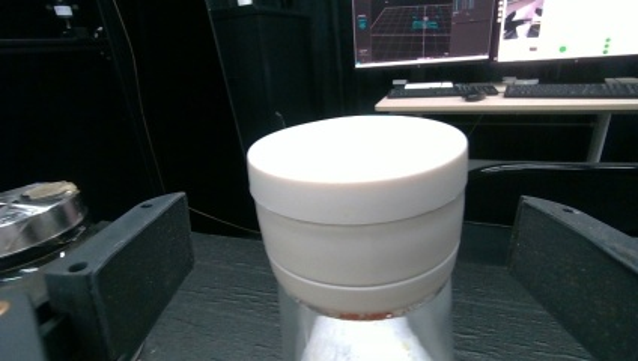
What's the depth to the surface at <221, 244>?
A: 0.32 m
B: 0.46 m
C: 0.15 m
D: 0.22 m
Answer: A
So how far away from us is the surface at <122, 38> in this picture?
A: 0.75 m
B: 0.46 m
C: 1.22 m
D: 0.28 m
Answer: C
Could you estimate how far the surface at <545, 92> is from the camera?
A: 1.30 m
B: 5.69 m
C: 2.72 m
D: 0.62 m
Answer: A
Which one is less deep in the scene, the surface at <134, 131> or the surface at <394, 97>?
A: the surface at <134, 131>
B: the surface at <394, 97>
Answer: A
